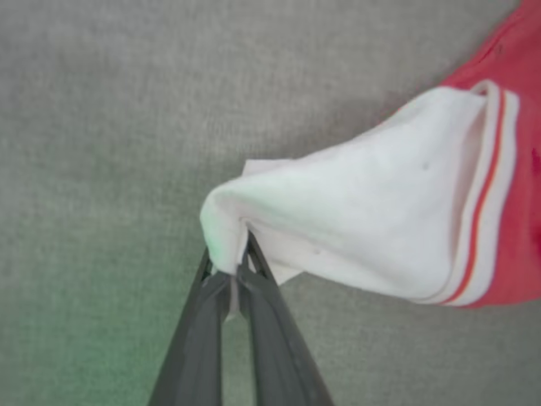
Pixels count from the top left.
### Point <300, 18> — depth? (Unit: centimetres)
approx. 12.7 centimetres

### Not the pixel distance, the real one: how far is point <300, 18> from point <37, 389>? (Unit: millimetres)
approx. 197 millimetres

